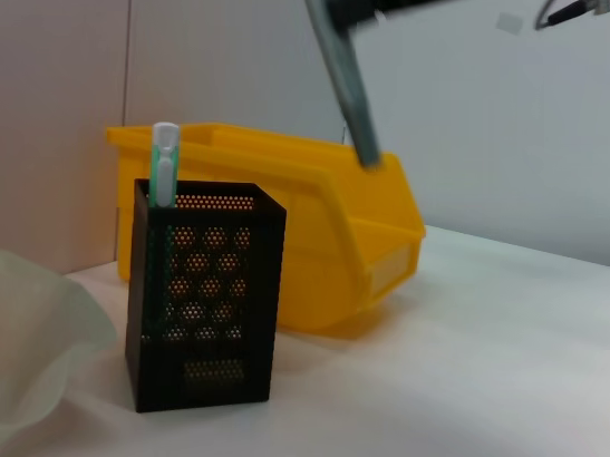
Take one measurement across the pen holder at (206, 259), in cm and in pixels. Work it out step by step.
Actual size ≈ 12.9 cm
Edges: (198, 406), (211, 182)
Apparent size = √((211 - 198)² + (406 - 182)²) = 224 px
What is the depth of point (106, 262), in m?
0.574
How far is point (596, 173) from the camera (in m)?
0.810
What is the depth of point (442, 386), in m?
0.426
